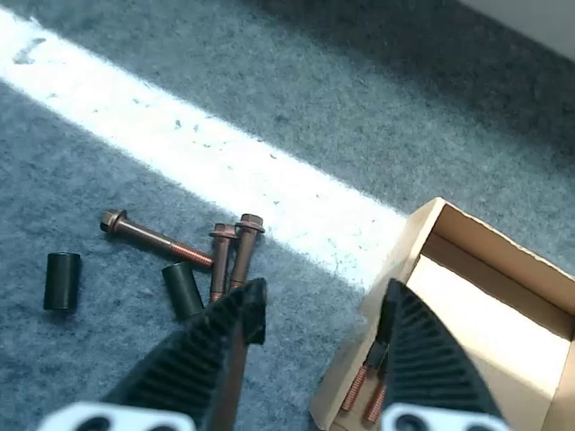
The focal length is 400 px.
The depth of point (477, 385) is 0.083 meters.
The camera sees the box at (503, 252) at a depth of 0.267 meters.
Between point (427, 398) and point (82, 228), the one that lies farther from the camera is point (82, 228).
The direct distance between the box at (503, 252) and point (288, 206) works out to 0.146 meters.
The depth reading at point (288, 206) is 0.289 meters.
